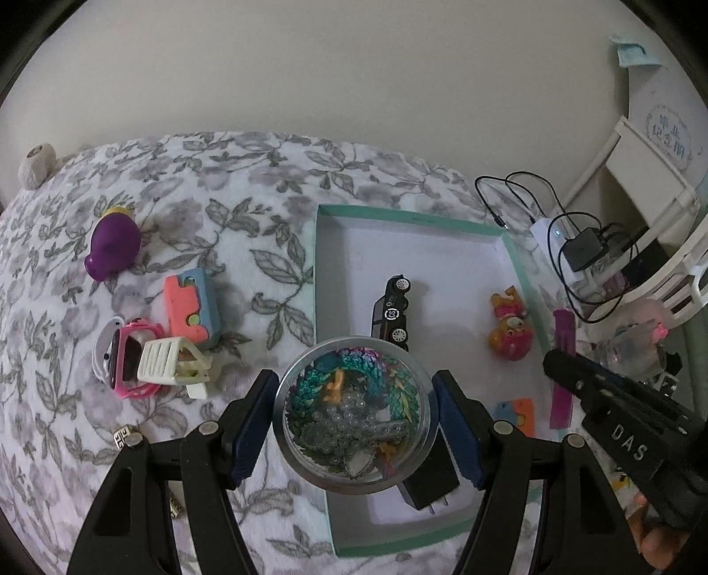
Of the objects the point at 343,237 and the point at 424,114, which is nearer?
the point at 343,237

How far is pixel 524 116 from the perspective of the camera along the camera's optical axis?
0.31m

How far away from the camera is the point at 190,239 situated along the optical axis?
23.6cm

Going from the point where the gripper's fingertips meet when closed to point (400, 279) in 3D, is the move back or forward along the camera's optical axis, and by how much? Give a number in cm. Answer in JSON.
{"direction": "forward", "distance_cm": 8.4}

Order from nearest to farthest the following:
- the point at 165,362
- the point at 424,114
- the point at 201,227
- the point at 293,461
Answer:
1. the point at 293,461
2. the point at 165,362
3. the point at 201,227
4. the point at 424,114

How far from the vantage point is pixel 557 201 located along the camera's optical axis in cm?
43.2

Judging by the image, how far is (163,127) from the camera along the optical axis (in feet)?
1.09

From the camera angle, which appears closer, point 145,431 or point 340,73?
point 145,431

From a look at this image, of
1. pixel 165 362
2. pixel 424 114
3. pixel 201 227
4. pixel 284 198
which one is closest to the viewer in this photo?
pixel 165 362

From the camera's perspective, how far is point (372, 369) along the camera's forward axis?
0.11 m

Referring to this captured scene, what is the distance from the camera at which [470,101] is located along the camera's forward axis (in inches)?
12.20

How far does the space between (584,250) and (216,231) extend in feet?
1.51

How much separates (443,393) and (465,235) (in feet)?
0.81

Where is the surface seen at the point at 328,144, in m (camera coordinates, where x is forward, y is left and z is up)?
(0.350, 0.036, 0.234)

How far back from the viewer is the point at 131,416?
15.0 cm

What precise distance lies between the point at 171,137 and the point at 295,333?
417mm

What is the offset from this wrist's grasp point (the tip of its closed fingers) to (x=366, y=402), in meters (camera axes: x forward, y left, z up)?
(-0.026, -0.005, -0.005)

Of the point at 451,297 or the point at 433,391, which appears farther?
the point at 451,297

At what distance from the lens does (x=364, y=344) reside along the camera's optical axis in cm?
10.7

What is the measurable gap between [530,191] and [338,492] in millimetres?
591

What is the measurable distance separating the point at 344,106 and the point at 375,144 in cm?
8.5

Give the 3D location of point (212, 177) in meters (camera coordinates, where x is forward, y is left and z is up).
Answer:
(0.280, 0.175, 0.158)

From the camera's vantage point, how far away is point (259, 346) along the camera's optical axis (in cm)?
20.4

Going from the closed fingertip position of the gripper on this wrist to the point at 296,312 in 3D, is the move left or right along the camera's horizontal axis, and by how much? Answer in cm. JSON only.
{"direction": "left", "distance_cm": 4.7}

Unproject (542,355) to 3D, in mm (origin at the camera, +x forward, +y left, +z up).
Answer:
(229, -196, -53)

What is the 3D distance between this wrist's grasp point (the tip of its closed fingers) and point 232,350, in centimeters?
11.6

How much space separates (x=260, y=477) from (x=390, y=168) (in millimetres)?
387
